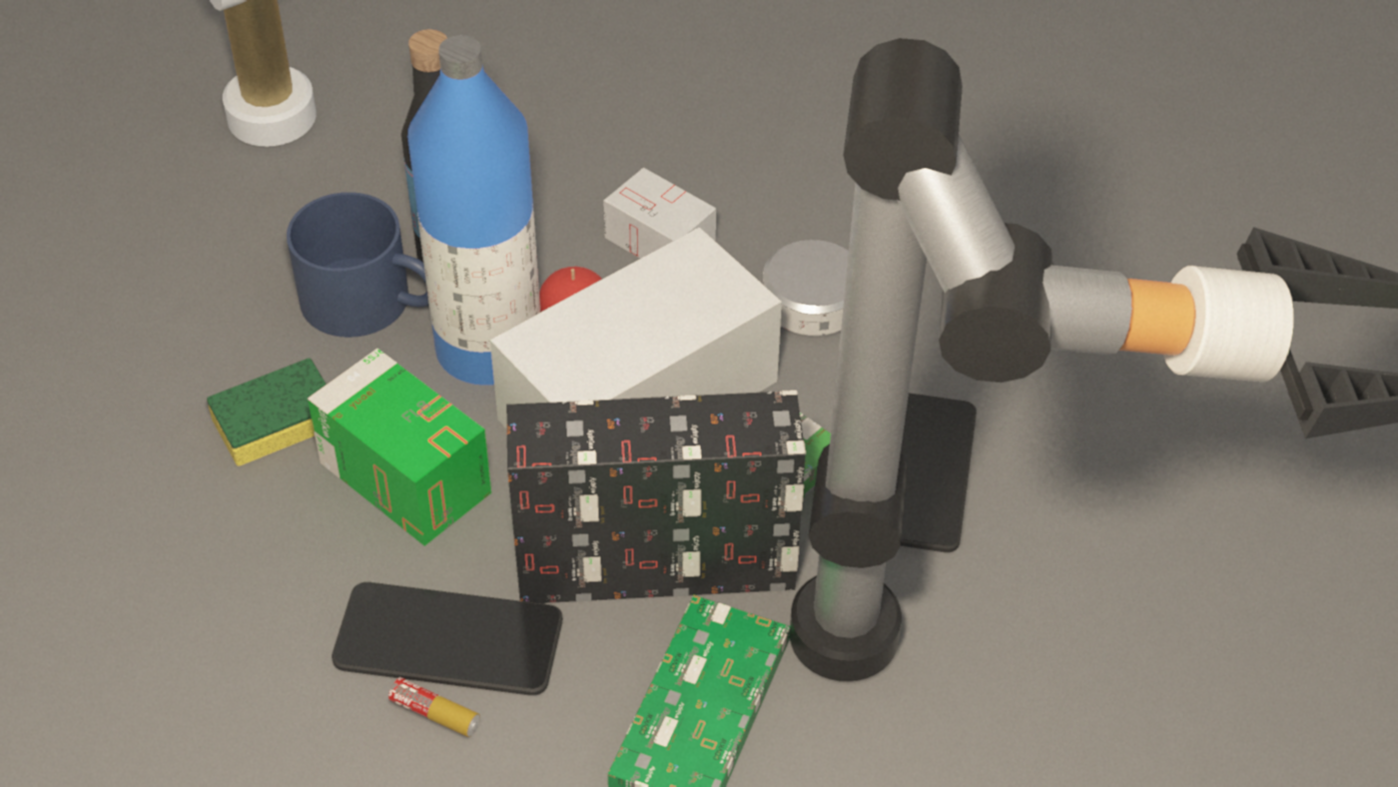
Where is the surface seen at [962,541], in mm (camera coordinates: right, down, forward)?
(200, 113, 1585)

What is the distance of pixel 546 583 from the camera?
152.4 cm

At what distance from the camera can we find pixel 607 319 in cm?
160.3

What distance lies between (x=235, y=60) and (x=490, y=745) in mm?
699

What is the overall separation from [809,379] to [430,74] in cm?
38.7

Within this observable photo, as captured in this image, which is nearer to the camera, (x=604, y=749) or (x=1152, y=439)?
(x=604, y=749)

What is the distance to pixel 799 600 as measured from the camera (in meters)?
1.505

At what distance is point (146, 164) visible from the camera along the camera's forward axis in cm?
185.2

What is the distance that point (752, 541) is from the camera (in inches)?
59.21

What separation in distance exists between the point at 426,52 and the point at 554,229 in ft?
0.822

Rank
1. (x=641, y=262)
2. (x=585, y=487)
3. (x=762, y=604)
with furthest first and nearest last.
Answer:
(x=641, y=262)
(x=762, y=604)
(x=585, y=487)

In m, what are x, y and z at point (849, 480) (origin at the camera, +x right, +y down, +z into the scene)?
(0.098, 0.057, 1.354)

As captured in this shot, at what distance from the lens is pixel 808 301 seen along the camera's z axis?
1.701 m

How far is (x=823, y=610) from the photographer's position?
147.5 centimetres

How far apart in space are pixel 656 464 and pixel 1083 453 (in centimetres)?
39.5

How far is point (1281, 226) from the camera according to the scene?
1.814 m

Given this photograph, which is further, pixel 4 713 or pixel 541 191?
pixel 541 191
